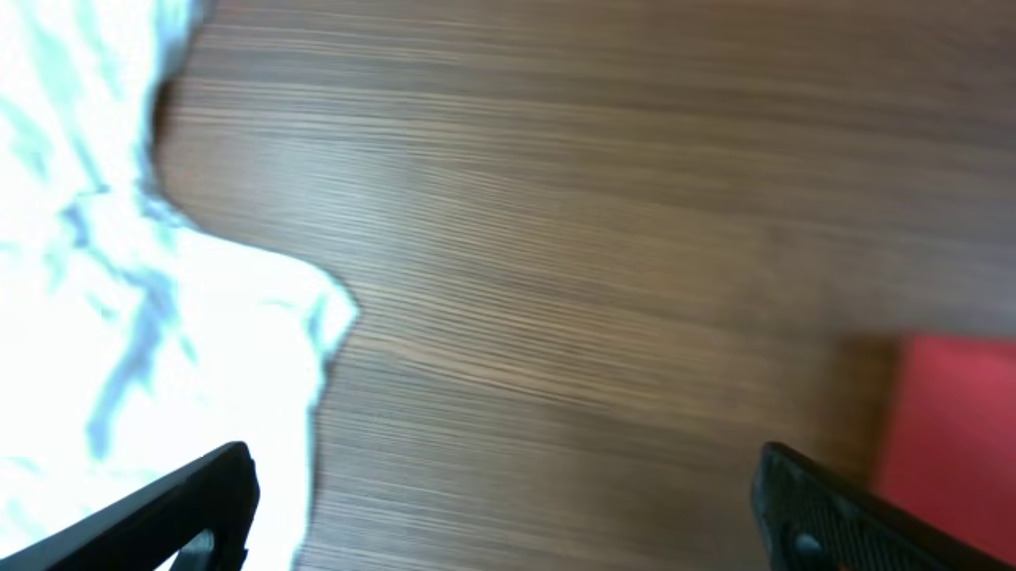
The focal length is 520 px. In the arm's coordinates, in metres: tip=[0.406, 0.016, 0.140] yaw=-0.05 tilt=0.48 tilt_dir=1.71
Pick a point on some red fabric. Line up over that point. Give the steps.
Red fabric: at (946, 468)
Spot straight below the gripper: (535, 363)
Offset right in the picture ≈ 0.181 m
Offset up in the picture ≈ -0.041 m
Picture right, in the arm's axes = (cos(yaw), sin(yaw)) = (cos(-0.05), sin(-0.05)) = (0.999, -0.050)
Picture up, in the arm's axes = (-sin(yaw), cos(yaw)) = (0.050, 0.999)
Move = offset right × picture right + offset up × picture up = 0.181 × (0.999, -0.050) + (-0.041) × (0.050, 0.999) = (0.179, -0.050) m
Goal = tip + move = (0.406, 0.016) + (0.179, -0.050) = (0.585, -0.034) m
Length of the move = √(0.179² + (-0.050)²) = 0.186 m
Lined up before moving (within 0.02 m)? 0.186 ≥ 0.02, so no
